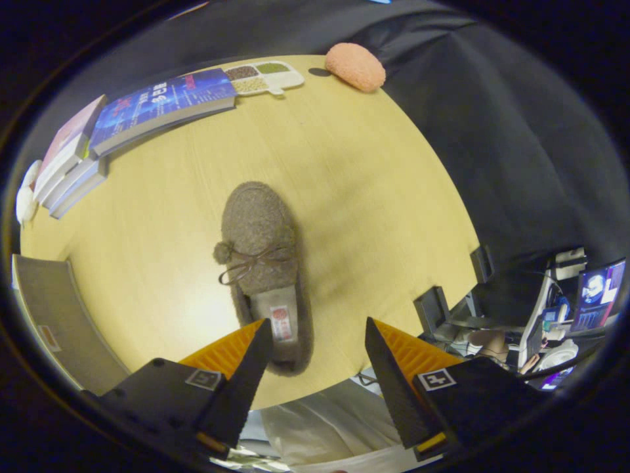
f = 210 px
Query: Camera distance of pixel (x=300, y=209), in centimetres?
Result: 29.4
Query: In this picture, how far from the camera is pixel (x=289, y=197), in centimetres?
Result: 29.4
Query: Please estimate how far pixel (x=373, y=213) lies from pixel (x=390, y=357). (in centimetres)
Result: 26.3
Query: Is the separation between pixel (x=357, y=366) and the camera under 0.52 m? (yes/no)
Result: Yes.
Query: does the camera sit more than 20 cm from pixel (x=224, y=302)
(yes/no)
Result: Yes.
